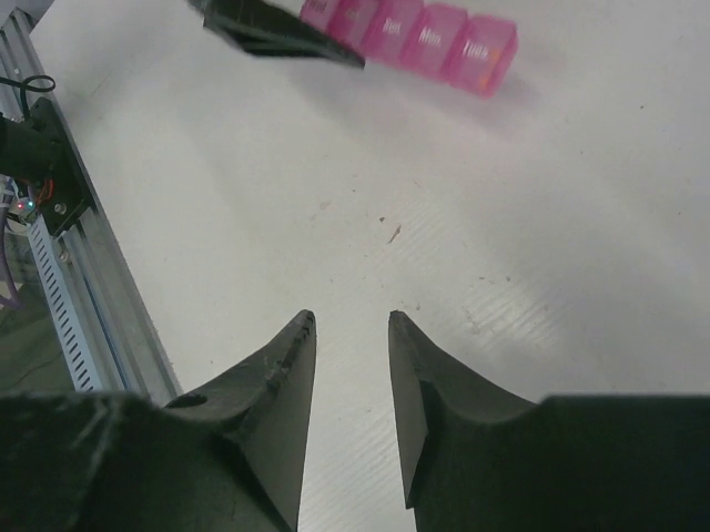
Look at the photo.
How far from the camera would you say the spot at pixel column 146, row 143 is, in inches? Its depth is about 18.1 inches.
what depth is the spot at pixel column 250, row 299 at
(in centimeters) 36.4 centimeters or so.
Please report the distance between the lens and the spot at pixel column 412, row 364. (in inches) The camera is 3.8 inches from the spot at pixel column 412, row 364.
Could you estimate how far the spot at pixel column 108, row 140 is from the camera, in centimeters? Looks like 49.1 centimeters.
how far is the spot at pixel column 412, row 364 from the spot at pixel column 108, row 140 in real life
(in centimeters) It's about 52.3 centimeters.
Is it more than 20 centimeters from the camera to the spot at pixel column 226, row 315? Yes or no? Yes.
